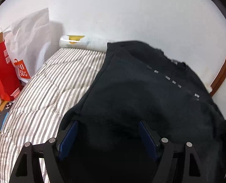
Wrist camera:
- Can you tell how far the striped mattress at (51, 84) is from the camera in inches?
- approximately 6.4 inches
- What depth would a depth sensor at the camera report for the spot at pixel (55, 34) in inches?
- approximately 10.3 inches
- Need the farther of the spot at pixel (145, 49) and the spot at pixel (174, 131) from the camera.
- the spot at pixel (145, 49)
